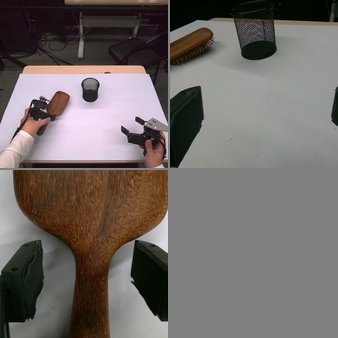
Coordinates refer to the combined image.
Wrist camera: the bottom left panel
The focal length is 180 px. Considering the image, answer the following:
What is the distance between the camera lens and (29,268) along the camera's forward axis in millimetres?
75

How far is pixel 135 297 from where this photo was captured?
123 mm

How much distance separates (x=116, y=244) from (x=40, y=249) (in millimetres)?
39

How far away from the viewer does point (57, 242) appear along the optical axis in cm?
11.6

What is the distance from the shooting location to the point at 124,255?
12.4 centimetres

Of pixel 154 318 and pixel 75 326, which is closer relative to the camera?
pixel 75 326

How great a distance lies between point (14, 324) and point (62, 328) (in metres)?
0.030

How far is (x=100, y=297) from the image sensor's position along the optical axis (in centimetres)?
9.0

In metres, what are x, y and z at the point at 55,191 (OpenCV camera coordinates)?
(-0.013, -0.028, 0.081)

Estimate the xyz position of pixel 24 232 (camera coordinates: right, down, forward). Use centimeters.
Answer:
(-3.8, -1.4, 11.3)

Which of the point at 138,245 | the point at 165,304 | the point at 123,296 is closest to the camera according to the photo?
the point at 165,304

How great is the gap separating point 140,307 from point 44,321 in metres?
0.065

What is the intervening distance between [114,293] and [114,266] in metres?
0.018

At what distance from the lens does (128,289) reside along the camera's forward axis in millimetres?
123

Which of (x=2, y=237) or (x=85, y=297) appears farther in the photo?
(x=2, y=237)

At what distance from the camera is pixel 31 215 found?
0.085 m

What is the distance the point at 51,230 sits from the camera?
0.284ft
